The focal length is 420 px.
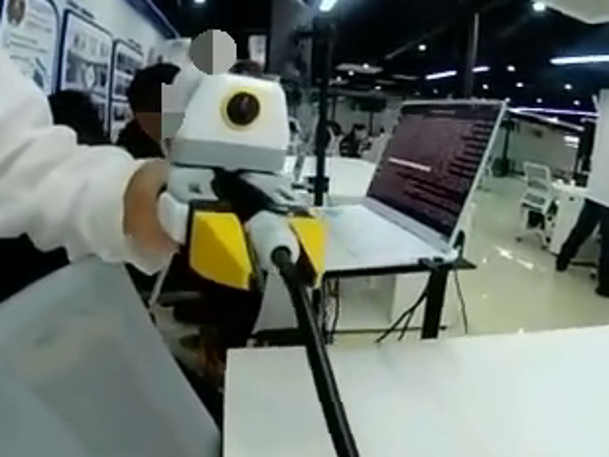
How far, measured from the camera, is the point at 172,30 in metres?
4.08

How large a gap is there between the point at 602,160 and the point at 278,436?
3591 mm

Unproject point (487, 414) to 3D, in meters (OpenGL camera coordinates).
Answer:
(0.225, -0.227, -0.440)

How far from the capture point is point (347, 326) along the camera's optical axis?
81.39 inches

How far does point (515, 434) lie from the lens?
401 mm

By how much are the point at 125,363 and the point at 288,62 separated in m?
1.37

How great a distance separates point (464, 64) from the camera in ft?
2.12

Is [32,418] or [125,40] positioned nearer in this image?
[32,418]

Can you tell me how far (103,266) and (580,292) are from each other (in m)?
3.50

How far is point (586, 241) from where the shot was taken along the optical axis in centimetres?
314.5

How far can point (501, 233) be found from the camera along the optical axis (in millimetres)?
4574

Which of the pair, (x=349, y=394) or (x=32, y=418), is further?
(x=349, y=394)

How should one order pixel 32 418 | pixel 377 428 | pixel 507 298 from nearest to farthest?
1. pixel 32 418
2. pixel 377 428
3. pixel 507 298

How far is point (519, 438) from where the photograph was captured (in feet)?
1.29

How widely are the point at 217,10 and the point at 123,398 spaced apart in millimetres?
4954

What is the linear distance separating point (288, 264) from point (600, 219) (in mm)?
3710

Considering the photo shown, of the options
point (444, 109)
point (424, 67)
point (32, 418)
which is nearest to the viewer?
point (32, 418)

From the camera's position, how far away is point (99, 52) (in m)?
2.55

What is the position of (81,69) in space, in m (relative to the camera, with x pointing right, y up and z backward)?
(-1.492, 1.106, -2.337)

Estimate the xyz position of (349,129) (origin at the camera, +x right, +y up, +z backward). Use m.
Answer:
(0.522, 1.237, -5.012)

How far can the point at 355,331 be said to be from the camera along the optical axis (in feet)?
6.60

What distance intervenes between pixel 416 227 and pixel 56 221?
0.53 m
